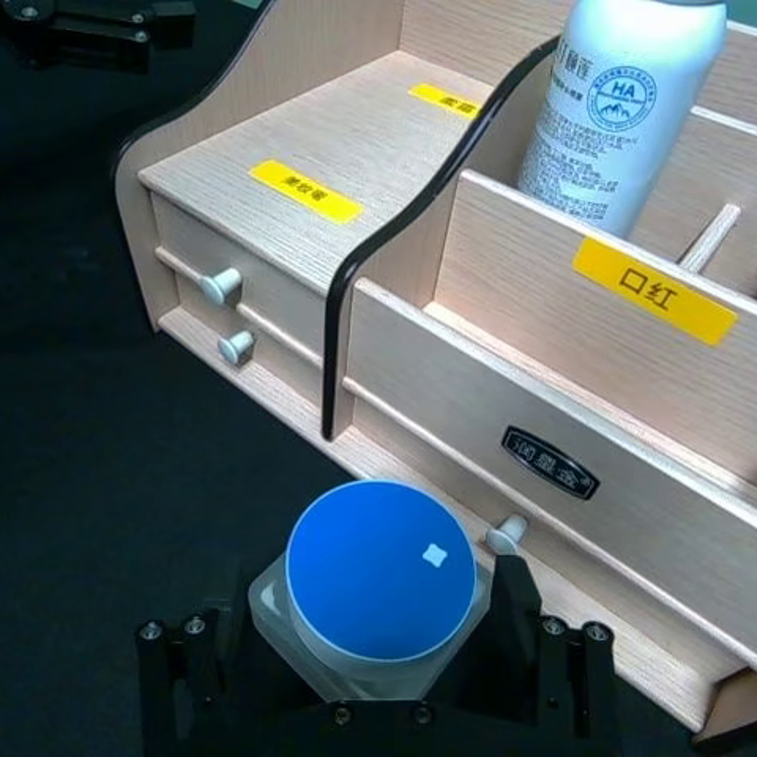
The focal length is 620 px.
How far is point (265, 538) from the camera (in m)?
0.24
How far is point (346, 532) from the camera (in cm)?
18.0
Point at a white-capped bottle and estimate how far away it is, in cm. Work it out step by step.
Location: (633, 59)
Edges: (554, 62), (681, 124)
Apparent span = sqrt((681 - 554)^2 + (124 - 62)^2) = 141 px
Actual span: about 4.2 cm
Depth = focal length * actual span / apparent span = 620 * 4.2 / 141 = 18.5 cm
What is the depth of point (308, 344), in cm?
23.7
